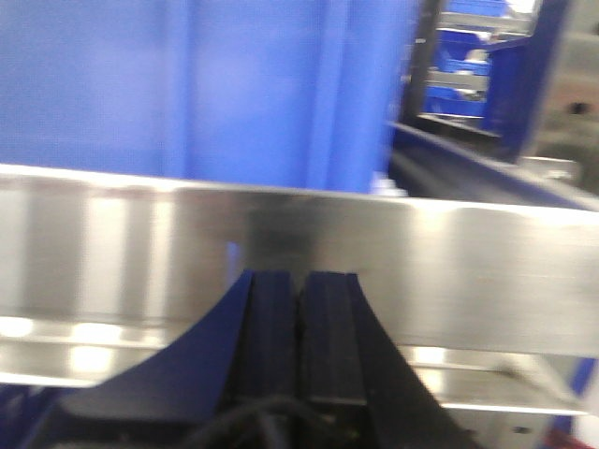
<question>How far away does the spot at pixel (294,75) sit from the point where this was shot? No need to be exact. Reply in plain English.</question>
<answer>The spot at pixel (294,75) sits about 201mm away.</answer>
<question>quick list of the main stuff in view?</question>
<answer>dark gripper fingers, shiny metal surface, big blue panels, blue bins or crates in the back</answer>
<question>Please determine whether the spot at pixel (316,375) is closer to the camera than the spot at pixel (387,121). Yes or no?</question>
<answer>yes</answer>
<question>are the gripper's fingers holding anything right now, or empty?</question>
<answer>They look empty, with nothing held between them.</answer>
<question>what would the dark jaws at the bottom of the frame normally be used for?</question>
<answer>gripping and picking up objects</answer>
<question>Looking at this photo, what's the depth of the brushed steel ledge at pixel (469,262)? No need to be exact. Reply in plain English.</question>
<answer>Maybe 206mm.</answer>
